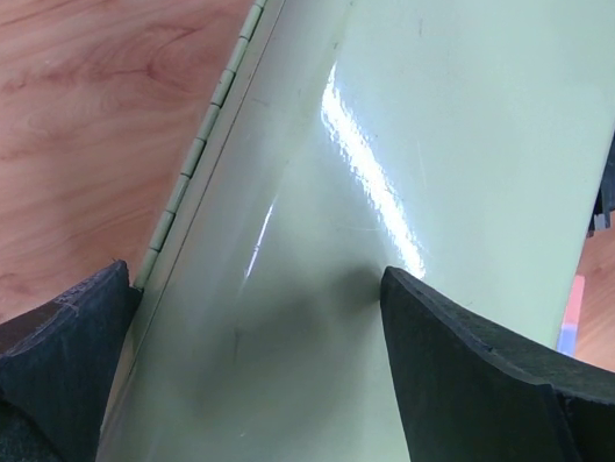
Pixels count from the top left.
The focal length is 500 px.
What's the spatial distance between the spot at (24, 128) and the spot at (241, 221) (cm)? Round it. 23
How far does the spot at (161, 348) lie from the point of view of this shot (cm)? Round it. 13
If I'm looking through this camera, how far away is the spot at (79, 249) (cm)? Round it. 30
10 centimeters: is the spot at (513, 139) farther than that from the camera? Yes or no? Yes
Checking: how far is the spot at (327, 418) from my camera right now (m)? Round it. 0.15
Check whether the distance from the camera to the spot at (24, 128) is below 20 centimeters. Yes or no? No
